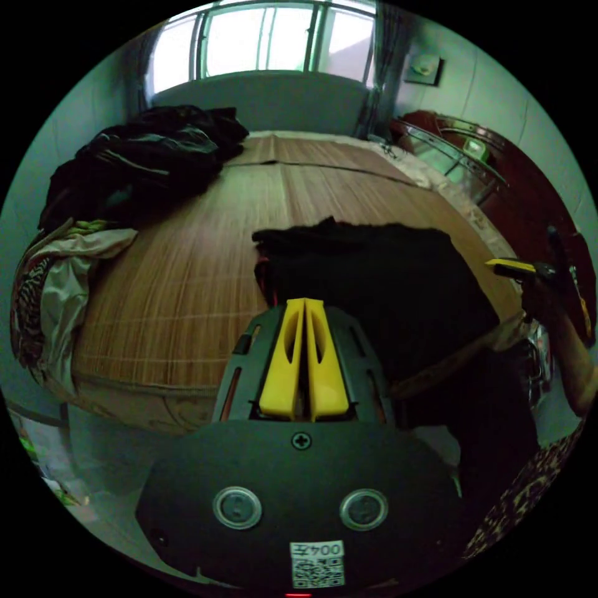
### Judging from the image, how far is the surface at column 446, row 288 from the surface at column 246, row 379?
about 388 mm

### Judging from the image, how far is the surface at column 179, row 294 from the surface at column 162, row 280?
about 54 mm

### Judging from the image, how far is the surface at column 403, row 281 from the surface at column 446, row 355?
about 149 mm

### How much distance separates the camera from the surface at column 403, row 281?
about 273 mm

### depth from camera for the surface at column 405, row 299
about 255 mm

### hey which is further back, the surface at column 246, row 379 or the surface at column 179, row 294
the surface at column 179, row 294

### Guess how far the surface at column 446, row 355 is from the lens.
about 222 mm

